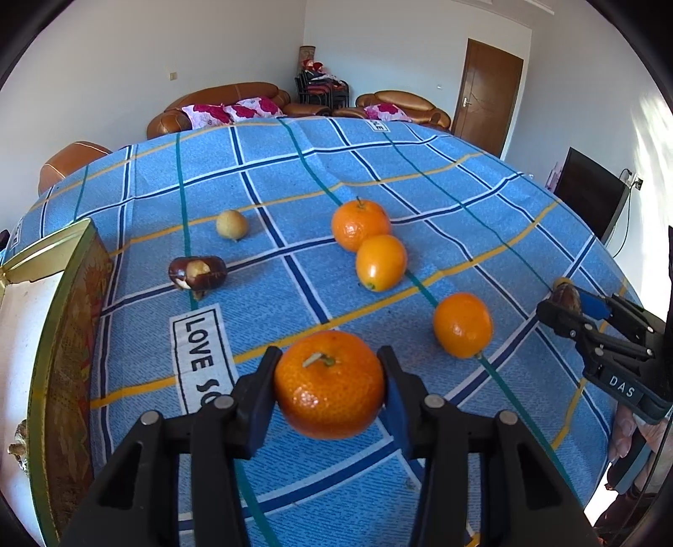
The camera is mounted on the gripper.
The camera sees pixel (164, 231) at a depth of 212 mm.
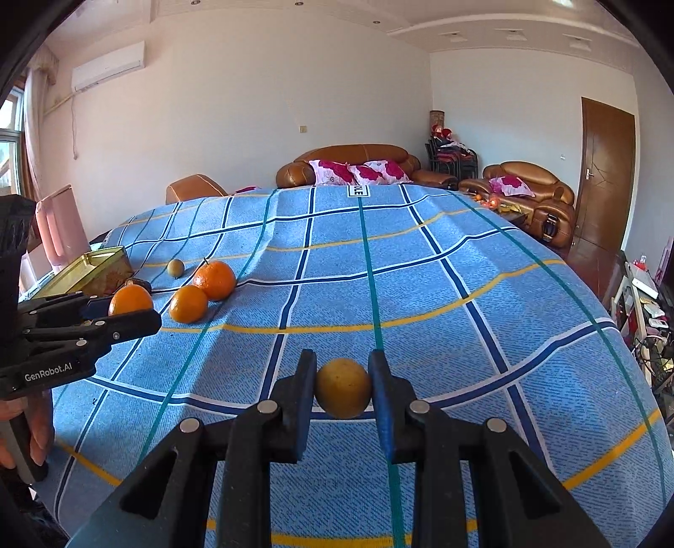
The camera sees pixel (477, 265) at a depth of 212 mm.
